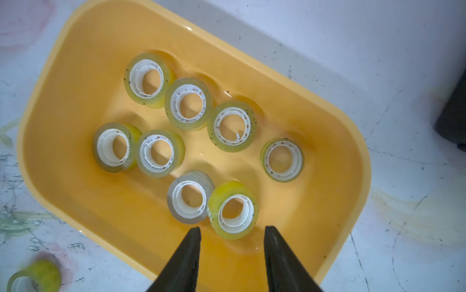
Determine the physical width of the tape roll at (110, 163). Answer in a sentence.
The true width of the tape roll at (110, 163) is 1.9 in.
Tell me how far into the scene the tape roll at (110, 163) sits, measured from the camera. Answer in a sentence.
The scene depth at the tape roll at (110, 163) is 6.7 in.
